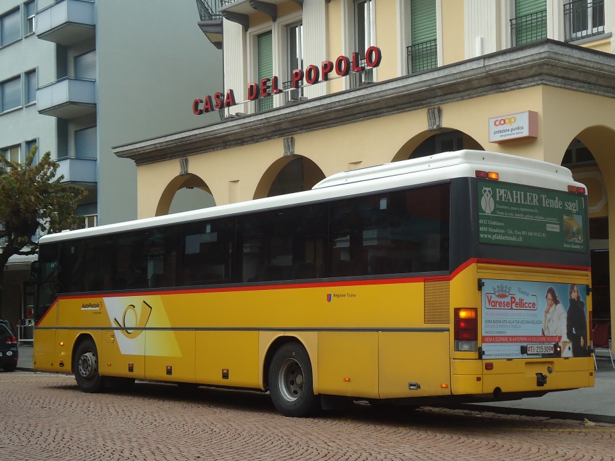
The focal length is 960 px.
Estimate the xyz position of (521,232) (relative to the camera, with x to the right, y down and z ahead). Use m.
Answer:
(2.65, 0.02, 11.91)

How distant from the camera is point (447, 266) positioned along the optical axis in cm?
1132

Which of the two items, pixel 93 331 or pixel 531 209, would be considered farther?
pixel 93 331

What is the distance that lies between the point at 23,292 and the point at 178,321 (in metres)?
29.1

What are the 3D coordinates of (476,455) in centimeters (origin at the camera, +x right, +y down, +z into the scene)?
(172, 230, 974)

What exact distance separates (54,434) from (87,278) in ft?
23.0

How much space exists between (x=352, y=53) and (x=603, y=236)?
24.6ft

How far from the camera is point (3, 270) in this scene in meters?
33.4

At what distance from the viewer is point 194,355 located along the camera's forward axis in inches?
619

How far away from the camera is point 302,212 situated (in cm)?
1357

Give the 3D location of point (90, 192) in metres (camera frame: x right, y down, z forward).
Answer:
(-8.65, -1.50, 38.60)

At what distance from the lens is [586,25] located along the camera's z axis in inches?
811

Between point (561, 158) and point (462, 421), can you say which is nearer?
point (462, 421)

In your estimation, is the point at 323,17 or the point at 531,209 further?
the point at 323,17

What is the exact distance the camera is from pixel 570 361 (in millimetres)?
12264

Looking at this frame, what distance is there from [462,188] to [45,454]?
551 cm

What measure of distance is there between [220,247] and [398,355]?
4291mm

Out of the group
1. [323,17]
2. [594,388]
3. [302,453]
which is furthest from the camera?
[323,17]

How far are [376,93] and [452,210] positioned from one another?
414 inches

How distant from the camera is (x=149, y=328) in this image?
16815 millimetres

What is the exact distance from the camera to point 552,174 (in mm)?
12519

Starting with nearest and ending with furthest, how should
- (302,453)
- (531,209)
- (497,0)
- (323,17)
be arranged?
(302,453)
(531,209)
(497,0)
(323,17)

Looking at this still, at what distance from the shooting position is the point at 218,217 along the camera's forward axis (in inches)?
600
